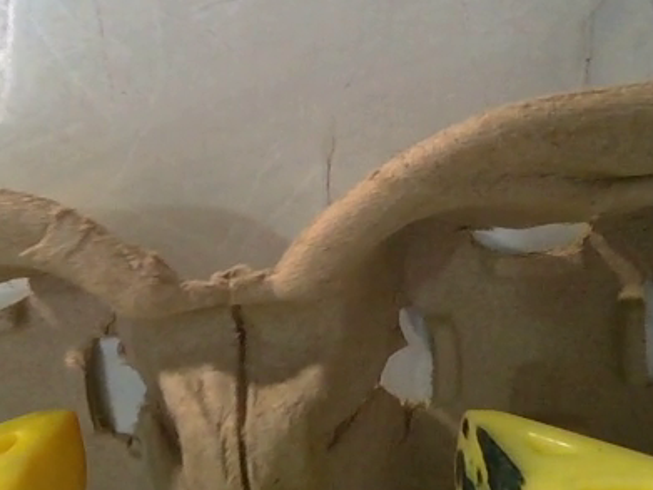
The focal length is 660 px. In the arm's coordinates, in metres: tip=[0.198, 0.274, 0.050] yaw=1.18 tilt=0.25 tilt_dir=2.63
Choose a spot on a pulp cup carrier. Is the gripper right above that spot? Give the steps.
Pulp cup carrier: at (284, 298)
Spot straight below the gripper: (269, 447)
Gap right in the image: about 0.002 m
Gap up in the image: about 0.024 m
Image right, in the arm's axes = (cos(yaw), sin(yaw)) = (cos(1.18), sin(1.18)) = (0.381, 0.925)
Image up, in the arm's axes = (-sin(yaw), cos(yaw)) = (-0.925, 0.381)
Move = gap right * image right + gap up * image up = 0.002 * (0.381, 0.925) + 0.024 * (-0.925, 0.381) = (-0.021, 0.011) m
New position = tip + move = (0.198, 0.274) + (-0.021, 0.011) = (0.177, 0.285) m
Distance to move = sqrt((-0.021)^2 + 0.011^2) = 0.024 m
Lined up (within 0.02 m)? 0.024 >= 0.02, so no
